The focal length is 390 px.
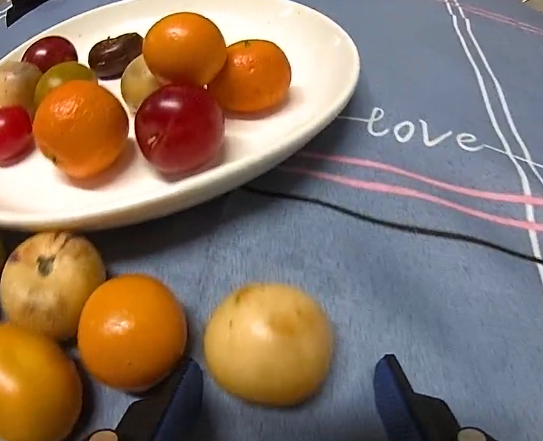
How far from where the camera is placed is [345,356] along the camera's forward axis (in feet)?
0.400

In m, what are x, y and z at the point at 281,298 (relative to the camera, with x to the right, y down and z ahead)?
(0.003, 0.022, 0.106)

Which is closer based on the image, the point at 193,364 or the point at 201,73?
the point at 193,364

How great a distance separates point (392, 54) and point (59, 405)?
28.9 centimetres

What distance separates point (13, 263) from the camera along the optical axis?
115 millimetres

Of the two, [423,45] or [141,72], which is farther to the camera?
[423,45]

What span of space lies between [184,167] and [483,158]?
15.1cm

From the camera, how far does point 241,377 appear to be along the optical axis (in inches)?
3.84

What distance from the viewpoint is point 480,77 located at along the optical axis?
0.809 ft

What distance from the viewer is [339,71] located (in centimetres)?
19.5

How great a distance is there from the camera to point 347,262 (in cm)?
14.6

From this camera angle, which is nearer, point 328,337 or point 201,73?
point 328,337

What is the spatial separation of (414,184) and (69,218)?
146 mm

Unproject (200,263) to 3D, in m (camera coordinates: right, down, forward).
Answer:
(-0.027, 0.016, 0.146)

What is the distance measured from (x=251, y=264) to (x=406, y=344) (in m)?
0.064

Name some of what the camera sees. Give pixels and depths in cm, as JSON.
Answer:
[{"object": "pale yellow fruit", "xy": [268, 342], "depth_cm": 9.7}, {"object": "white oval plate", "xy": [320, 43], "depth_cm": 22.8}]

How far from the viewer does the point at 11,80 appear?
0.182 m

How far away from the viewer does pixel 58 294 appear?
0.113 metres
